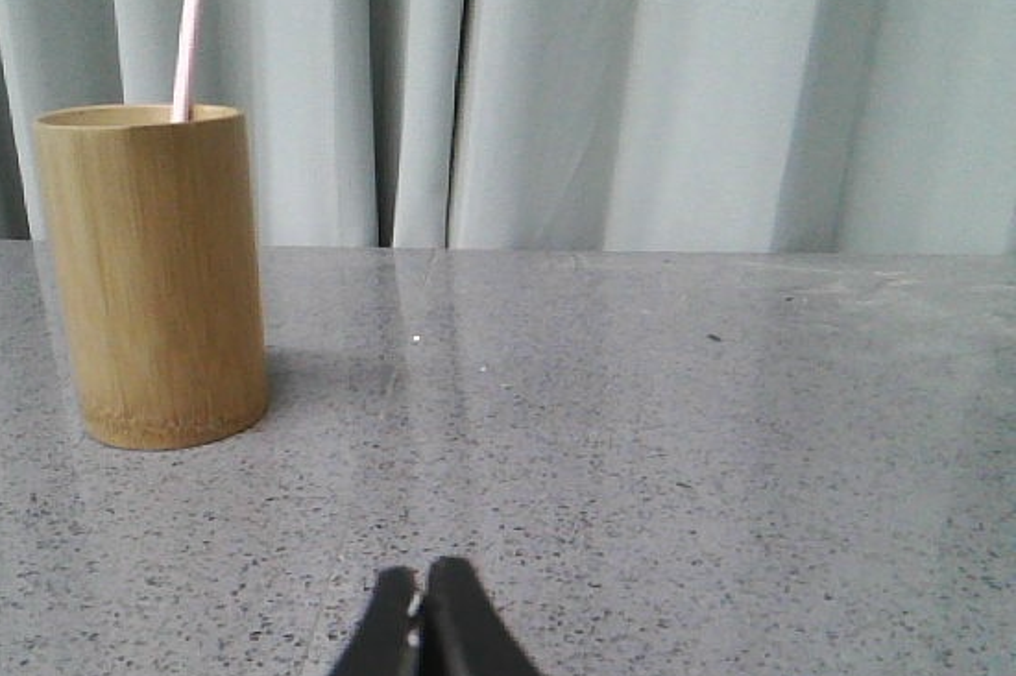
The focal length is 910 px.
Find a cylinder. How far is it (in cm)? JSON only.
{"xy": [156, 274], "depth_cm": 34.0}
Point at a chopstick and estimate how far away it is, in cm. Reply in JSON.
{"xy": [185, 39], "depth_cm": 38.2}
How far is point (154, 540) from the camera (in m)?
0.308
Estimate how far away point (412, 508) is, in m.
0.327
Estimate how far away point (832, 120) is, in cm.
63.7
